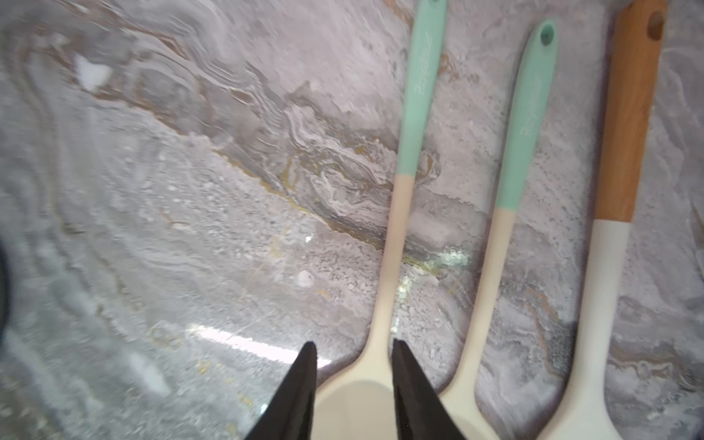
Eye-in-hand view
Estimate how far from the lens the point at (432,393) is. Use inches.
About 2.8 in.
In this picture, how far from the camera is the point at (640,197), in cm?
About 16.3 cm.
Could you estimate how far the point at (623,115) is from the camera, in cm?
About 14.6 cm.
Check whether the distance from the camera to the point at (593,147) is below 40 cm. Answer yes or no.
Yes.
